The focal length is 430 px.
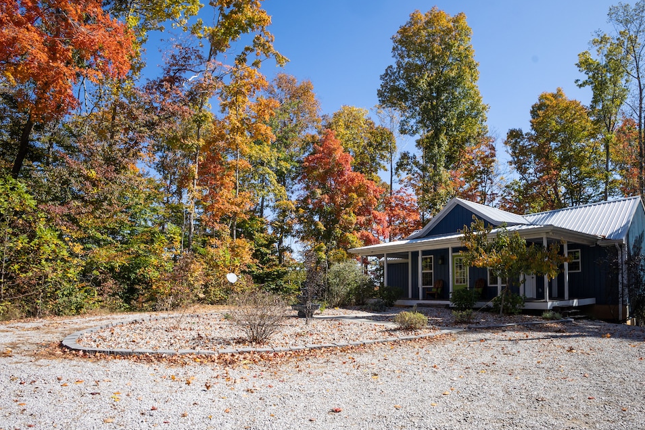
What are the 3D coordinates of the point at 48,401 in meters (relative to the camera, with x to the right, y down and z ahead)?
(-2.54, 1.73, 4.19)

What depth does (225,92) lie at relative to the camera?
1709 centimetres

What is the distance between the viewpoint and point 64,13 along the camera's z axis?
12.3m

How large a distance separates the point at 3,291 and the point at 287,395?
9.14 m

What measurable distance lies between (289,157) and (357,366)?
20497 mm

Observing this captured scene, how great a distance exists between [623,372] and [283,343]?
5110mm

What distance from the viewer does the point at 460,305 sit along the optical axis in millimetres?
13611

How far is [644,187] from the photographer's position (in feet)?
63.1

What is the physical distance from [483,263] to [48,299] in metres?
11.4

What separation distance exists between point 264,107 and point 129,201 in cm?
630

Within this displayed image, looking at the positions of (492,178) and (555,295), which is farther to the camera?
(492,178)

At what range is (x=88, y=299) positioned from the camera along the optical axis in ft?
40.5

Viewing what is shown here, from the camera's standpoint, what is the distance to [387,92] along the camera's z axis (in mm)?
25875

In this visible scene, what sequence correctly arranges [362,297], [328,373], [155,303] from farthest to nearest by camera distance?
[362,297], [155,303], [328,373]

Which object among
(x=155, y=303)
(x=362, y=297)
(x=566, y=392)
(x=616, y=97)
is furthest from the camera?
(x=616, y=97)

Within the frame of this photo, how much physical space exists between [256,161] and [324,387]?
1932 cm

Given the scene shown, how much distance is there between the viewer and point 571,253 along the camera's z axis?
15002 millimetres

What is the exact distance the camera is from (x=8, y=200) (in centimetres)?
1063

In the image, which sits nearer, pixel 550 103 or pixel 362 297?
pixel 362 297

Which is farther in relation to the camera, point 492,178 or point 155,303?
point 492,178

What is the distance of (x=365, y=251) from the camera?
18480 millimetres

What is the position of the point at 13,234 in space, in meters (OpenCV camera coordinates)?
(-7.46, 0.45, 10.81)

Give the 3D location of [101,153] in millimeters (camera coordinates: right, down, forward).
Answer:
(-7415, -2078, 14788)
